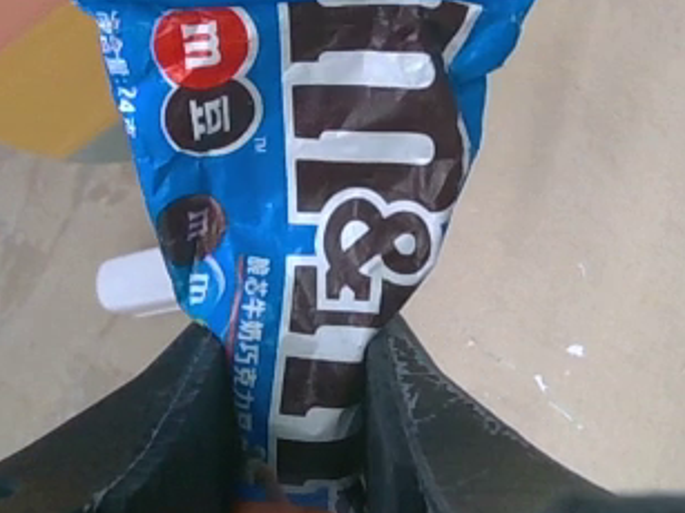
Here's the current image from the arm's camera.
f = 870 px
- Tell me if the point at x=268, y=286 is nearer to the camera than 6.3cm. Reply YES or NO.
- NO
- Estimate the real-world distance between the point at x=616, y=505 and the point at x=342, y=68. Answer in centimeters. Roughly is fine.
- My estimate is 9cm.
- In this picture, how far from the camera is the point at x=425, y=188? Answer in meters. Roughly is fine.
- The point at x=425, y=188 sits about 0.12m away.
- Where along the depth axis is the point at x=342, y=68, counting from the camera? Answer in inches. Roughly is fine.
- It's about 5in away.
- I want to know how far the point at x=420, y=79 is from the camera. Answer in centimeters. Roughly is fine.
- 12cm or so.
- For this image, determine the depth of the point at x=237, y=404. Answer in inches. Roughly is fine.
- Approximately 5in.
